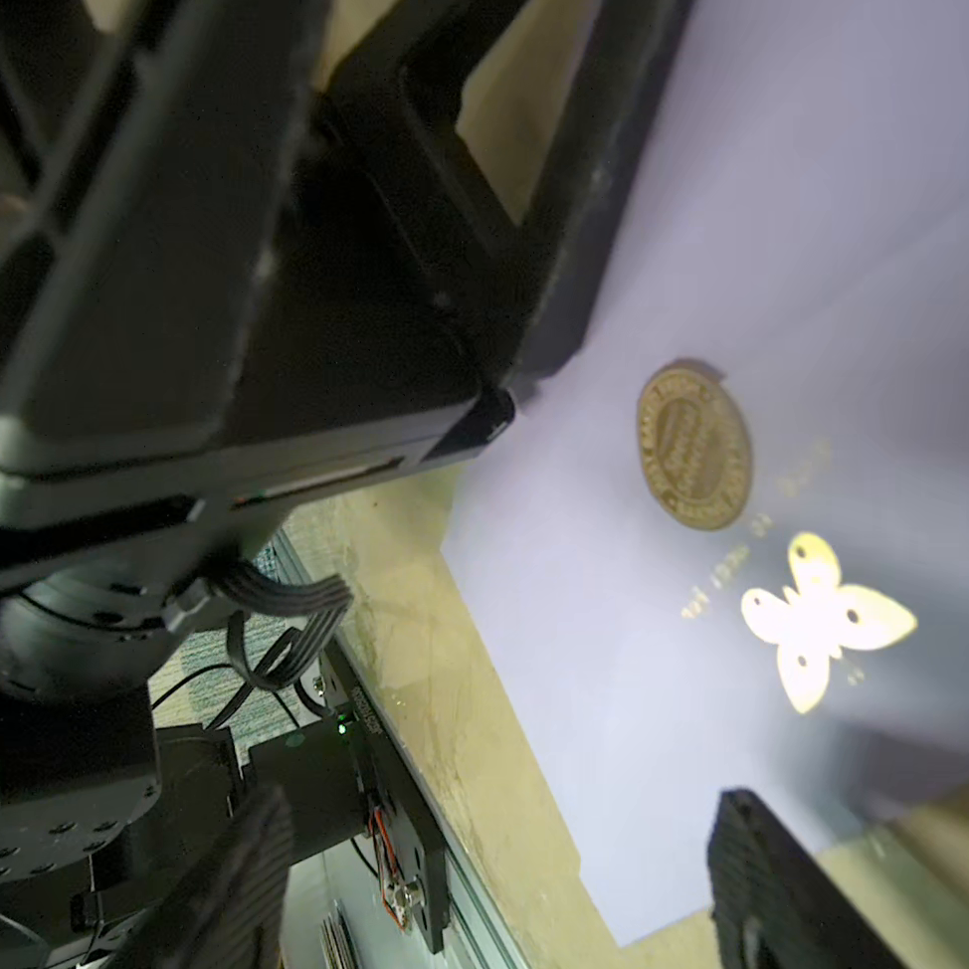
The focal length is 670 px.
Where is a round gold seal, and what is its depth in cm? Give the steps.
Location: (695, 447)
Opposite edges: (694, 368), (694, 527)
Size in the image = 527 - 368 = 159 px
Physical size: about 2.4 cm
Distance from the camera = focal length * physical size / size in the image = 670 * 2.4 / 159 = 10.1 cm
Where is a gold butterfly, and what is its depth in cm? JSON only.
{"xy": [828, 617], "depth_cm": 9.0}
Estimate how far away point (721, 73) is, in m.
0.086
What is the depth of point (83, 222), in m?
0.057
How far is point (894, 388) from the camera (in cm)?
7.6
